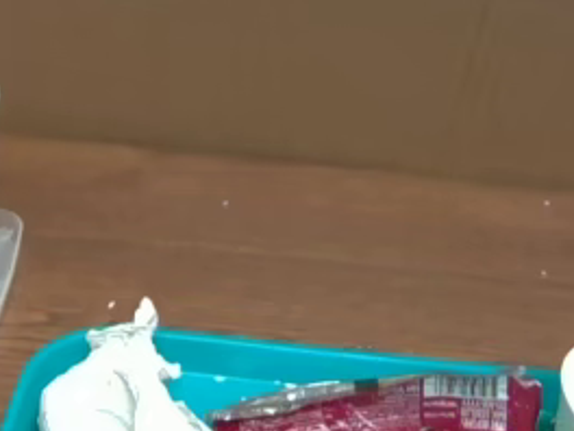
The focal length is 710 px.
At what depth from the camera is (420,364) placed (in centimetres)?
37.1

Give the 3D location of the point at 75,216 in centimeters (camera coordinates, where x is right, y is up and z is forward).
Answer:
(-14.9, -0.1, 48.2)

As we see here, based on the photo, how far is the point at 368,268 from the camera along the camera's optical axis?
48.1 cm

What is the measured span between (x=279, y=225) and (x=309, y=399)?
20.9cm

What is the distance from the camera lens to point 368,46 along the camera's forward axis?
0.58m

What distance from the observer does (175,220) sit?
0.50 m

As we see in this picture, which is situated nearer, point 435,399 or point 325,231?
point 435,399

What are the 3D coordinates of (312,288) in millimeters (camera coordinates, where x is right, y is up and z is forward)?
(14, -46, 451)

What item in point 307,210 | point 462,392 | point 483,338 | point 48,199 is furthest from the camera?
point 307,210

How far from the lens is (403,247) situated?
51.6 centimetres

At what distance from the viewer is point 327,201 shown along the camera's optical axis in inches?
22.13

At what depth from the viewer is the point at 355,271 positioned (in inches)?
18.73

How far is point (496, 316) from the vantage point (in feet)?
1.49

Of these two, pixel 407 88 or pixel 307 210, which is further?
pixel 407 88

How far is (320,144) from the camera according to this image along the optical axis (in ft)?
2.02

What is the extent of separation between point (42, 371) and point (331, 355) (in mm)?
142

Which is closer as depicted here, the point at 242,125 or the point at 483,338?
the point at 483,338

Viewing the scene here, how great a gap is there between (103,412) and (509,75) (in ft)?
1.48

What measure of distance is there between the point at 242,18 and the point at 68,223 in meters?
0.21

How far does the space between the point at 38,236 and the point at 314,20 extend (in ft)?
0.89

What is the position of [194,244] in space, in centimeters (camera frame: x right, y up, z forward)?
(-6.3, -2.0, 47.4)

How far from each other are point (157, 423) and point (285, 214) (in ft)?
0.90

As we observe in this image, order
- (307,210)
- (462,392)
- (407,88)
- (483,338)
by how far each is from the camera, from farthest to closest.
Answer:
(407,88), (307,210), (483,338), (462,392)
